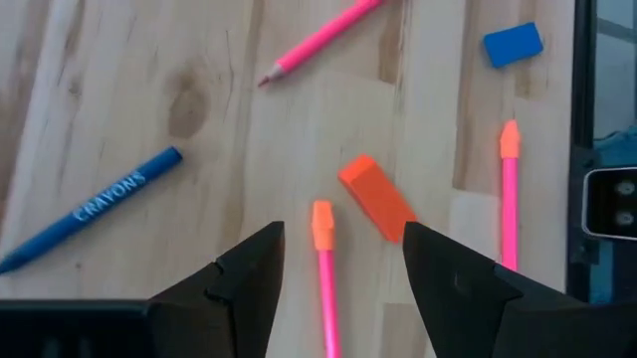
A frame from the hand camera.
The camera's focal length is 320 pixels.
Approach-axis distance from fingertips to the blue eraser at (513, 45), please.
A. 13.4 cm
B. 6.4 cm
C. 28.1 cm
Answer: A
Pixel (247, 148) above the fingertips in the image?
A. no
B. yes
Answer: B
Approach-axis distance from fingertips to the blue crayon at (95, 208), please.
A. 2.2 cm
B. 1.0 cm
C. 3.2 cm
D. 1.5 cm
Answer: C
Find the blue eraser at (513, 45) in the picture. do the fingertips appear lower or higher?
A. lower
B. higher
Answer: A
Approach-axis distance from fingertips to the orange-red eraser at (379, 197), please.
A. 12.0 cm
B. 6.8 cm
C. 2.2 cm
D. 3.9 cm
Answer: B
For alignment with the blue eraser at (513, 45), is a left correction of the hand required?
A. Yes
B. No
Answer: B
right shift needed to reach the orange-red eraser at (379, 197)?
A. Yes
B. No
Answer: A
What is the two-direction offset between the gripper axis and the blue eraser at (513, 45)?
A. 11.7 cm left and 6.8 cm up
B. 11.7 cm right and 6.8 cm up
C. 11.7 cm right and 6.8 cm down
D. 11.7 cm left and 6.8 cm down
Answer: B
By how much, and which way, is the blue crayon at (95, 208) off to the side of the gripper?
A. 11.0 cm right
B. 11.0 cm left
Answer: B
